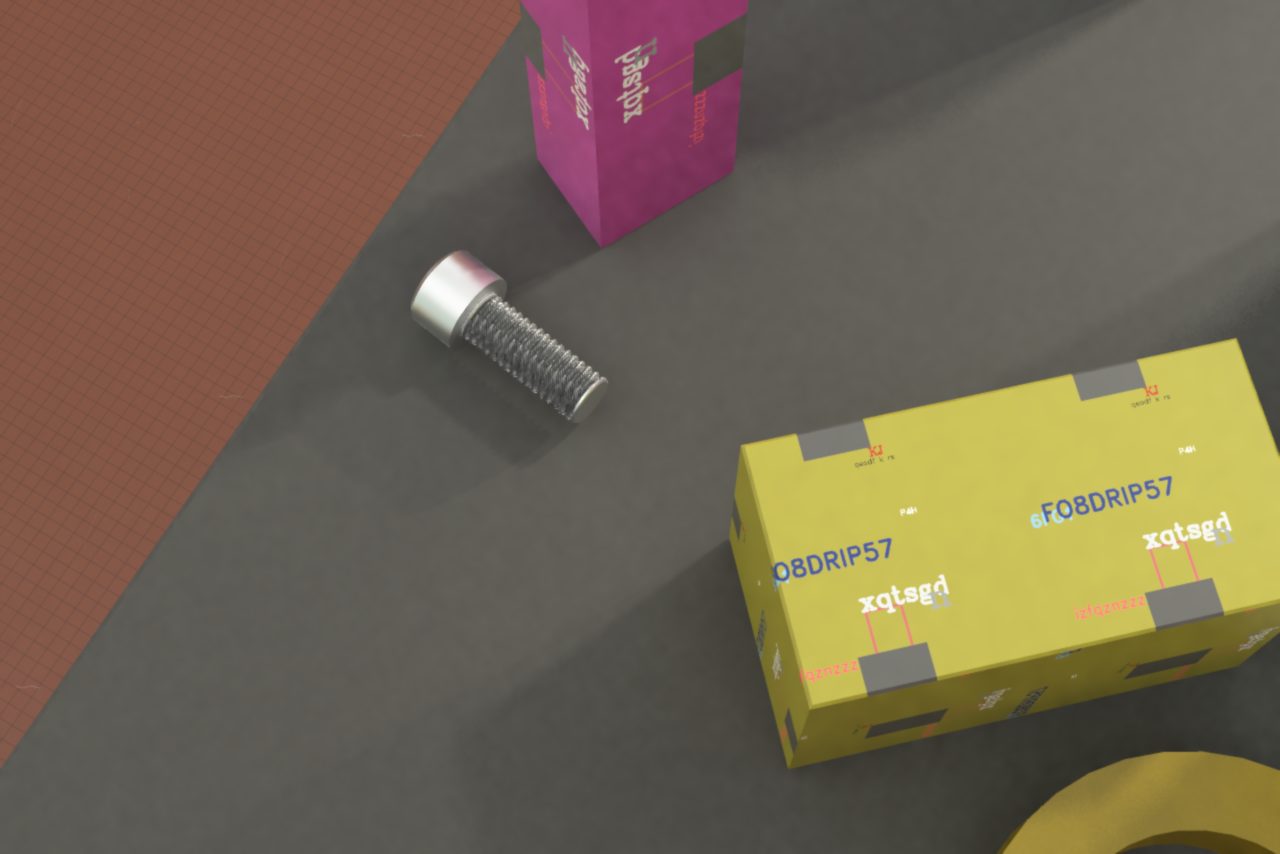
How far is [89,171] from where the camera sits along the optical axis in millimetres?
1331

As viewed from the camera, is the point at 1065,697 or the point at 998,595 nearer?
the point at 998,595

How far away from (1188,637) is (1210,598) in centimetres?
1.9

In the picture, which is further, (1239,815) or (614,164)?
(614,164)

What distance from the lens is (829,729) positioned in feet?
1.537

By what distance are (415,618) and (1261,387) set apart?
24.9cm

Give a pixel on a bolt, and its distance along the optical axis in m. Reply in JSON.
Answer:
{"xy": [502, 333], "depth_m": 0.535}

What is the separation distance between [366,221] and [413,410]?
79.1 centimetres

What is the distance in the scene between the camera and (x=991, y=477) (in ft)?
1.503

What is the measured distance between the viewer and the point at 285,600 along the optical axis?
52.7cm

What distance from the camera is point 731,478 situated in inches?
21.22

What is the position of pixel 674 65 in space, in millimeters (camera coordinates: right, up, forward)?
(9, 93, 493)

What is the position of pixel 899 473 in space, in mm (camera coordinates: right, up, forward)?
(62, -11, 459)

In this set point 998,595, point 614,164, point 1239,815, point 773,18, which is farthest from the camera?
point 773,18

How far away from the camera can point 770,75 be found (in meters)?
0.585

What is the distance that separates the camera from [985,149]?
57.5 cm

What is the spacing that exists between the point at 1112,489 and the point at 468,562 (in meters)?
0.178

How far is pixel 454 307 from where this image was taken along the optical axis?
0.532 m
